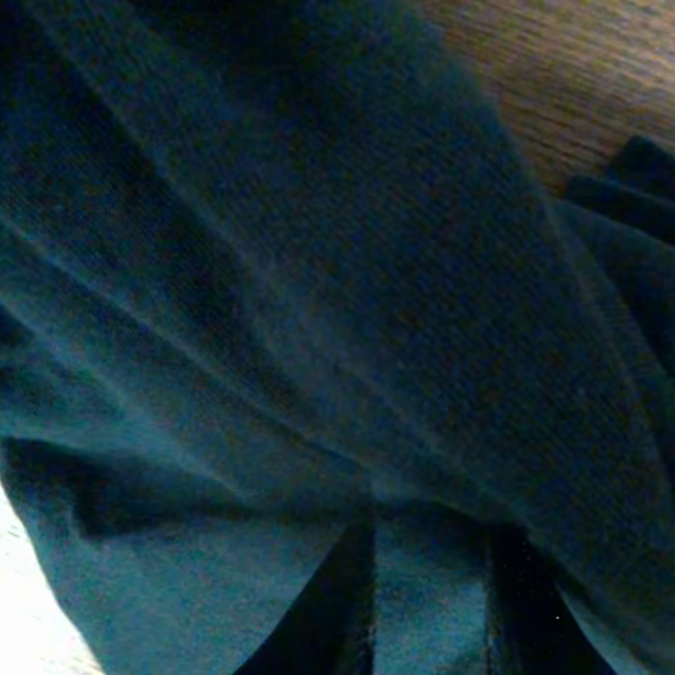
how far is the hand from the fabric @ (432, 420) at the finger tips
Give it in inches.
1.3

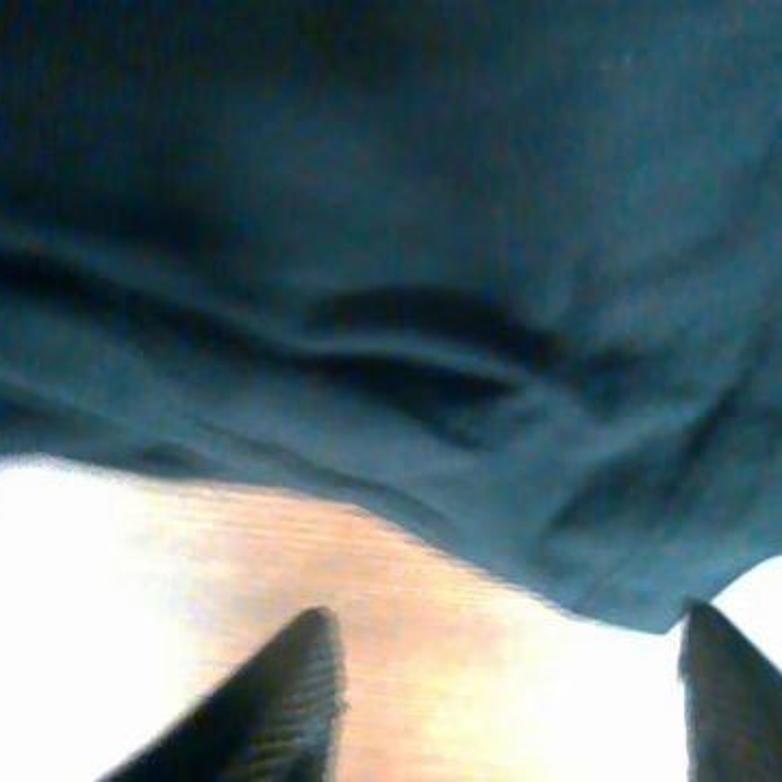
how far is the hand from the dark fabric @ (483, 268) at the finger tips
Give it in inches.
2.6

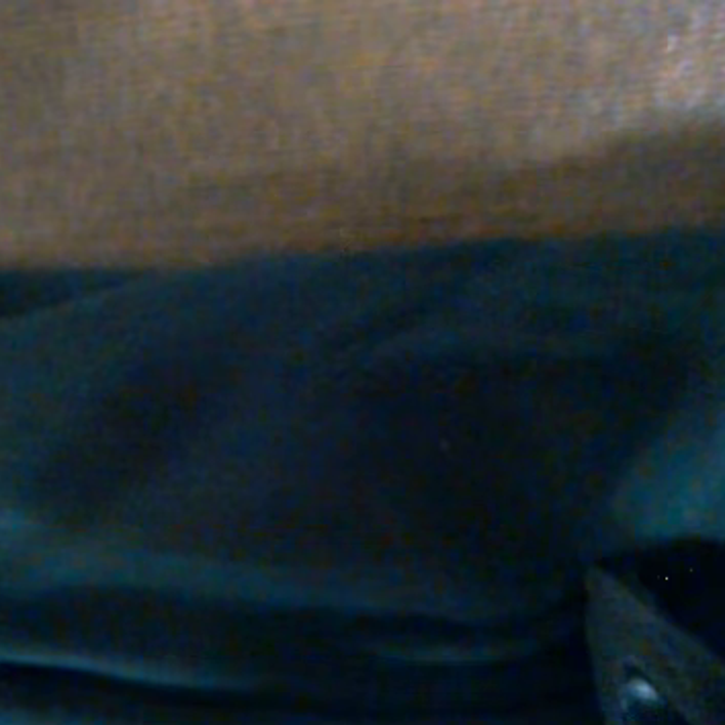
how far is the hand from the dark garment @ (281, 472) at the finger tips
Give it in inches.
0.8

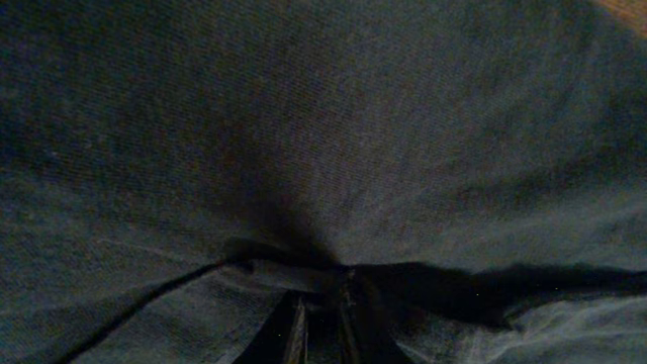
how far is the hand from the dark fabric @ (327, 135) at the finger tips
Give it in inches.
1.9

